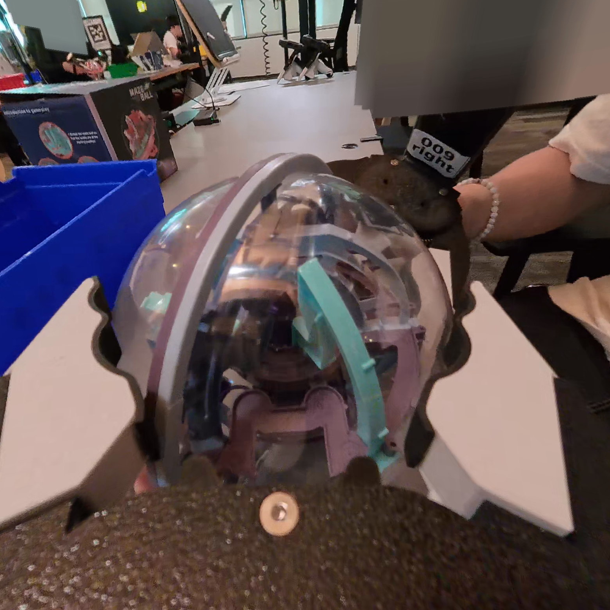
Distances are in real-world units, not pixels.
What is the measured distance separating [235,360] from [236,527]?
0.061 meters

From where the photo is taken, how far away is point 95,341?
85mm

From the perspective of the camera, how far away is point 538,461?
0.216 feet

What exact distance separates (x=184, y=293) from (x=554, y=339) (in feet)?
1.239

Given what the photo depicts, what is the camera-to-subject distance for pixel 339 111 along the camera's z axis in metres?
0.941

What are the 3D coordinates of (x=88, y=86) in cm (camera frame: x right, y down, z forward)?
(-34.4, -34.5, 46.4)

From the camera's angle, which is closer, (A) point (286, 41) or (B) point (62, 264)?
(B) point (62, 264)

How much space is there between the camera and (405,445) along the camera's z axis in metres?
0.081

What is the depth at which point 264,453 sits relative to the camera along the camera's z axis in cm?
11.2

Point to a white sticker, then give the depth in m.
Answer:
(437, 157), 0.217 m

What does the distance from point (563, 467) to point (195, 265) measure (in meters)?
0.096

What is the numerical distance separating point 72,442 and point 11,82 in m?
2.556

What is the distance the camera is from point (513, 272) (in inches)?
33.46

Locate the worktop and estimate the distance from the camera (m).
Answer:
(272, 116), 0.966 m

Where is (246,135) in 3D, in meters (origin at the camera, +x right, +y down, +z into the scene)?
(-0.157, -0.444, 0.806)

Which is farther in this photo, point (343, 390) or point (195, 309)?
point (343, 390)

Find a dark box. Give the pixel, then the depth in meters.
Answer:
[88, 124], 0.438 meters

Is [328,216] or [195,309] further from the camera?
[328,216]

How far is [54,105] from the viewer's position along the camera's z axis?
1.401ft

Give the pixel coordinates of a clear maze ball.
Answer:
(284, 311)

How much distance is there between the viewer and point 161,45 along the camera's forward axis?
335.1 centimetres
